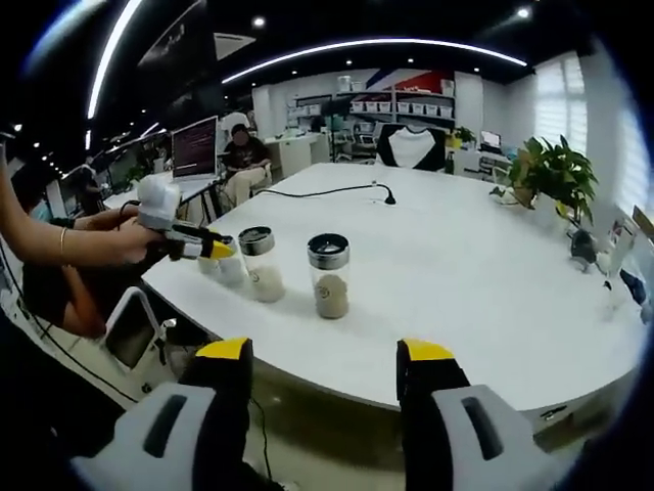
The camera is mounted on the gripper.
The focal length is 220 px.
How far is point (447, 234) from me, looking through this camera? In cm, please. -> 49.6
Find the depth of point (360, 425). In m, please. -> 0.673
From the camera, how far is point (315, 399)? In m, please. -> 0.799
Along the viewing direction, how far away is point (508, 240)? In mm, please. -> 447
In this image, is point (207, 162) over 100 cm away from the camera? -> Nope
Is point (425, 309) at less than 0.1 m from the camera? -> Nope
